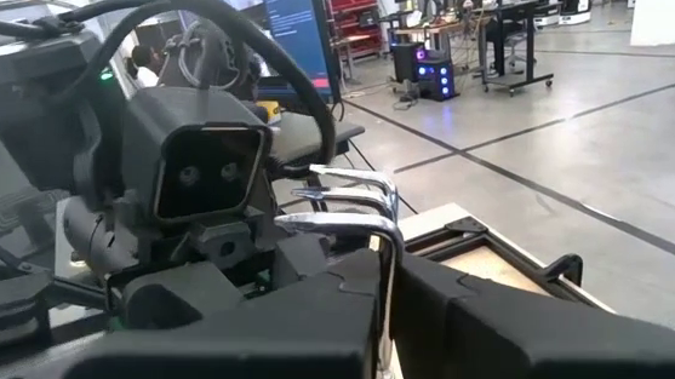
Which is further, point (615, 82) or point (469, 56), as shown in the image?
point (469, 56)

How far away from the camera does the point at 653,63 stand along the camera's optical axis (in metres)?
4.671

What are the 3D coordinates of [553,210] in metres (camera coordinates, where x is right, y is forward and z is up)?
(1.338, 2.394, -0.128)

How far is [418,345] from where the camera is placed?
0.076m

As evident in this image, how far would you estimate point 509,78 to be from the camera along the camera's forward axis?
16.251 feet

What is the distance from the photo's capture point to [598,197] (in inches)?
94.80

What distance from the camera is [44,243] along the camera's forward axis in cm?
187.6

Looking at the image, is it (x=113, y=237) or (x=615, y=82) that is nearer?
(x=113, y=237)

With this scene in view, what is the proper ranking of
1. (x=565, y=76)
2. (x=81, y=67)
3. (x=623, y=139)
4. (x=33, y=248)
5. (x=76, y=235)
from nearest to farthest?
(x=81, y=67), (x=76, y=235), (x=33, y=248), (x=623, y=139), (x=565, y=76)

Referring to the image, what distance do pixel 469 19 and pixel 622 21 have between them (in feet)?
9.354

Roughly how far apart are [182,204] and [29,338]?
0.064 metres

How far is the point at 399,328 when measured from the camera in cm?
8.7

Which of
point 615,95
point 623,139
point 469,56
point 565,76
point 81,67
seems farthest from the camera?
point 469,56

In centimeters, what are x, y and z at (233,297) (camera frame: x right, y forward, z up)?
(-3.5, 13.2, -3.6)

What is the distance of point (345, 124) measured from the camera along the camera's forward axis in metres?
1.162

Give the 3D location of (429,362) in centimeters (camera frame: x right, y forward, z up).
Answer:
(1.7, 7.0, -3.2)

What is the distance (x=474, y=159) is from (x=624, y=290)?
1.731m

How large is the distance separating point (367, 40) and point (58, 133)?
6200 mm

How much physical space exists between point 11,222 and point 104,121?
2.114 m

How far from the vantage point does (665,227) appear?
6.680 feet

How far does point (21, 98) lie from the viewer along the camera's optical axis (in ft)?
0.554

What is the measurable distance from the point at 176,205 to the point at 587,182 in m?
3.022

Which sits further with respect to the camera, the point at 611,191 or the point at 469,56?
the point at 469,56
